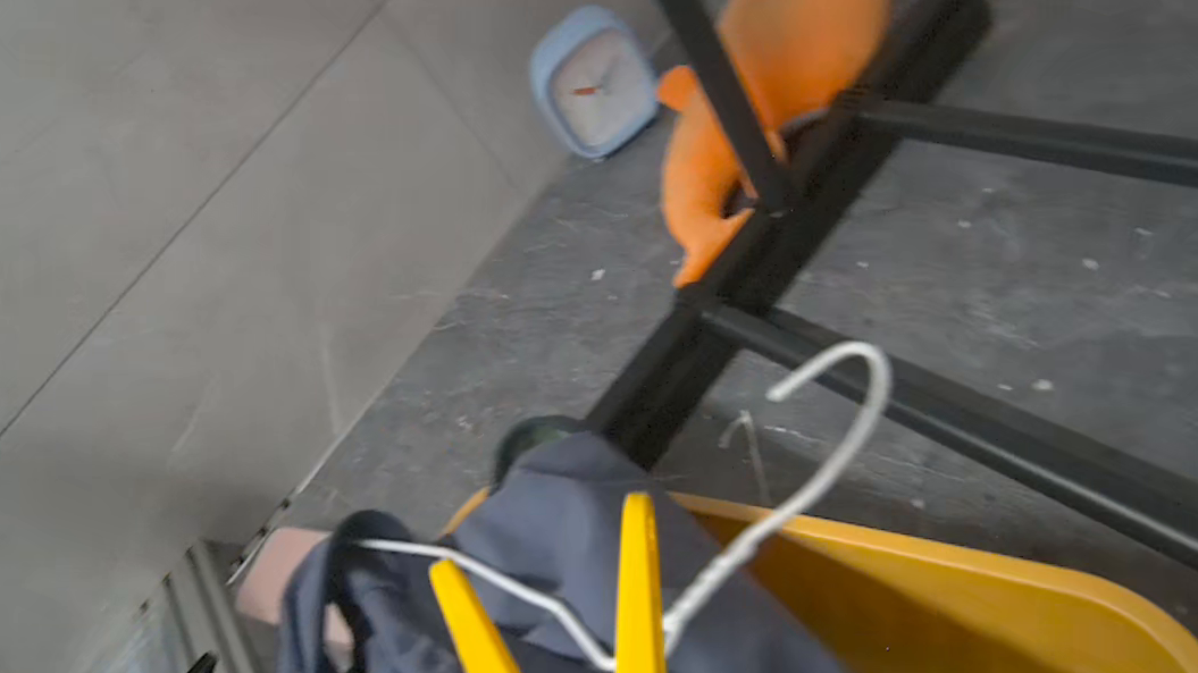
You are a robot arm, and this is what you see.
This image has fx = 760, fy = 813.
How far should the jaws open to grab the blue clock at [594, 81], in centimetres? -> 9
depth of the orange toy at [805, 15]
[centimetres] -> 48
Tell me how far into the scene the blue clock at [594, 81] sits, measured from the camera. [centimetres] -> 62
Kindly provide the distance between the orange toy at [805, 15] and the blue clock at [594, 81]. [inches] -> 8
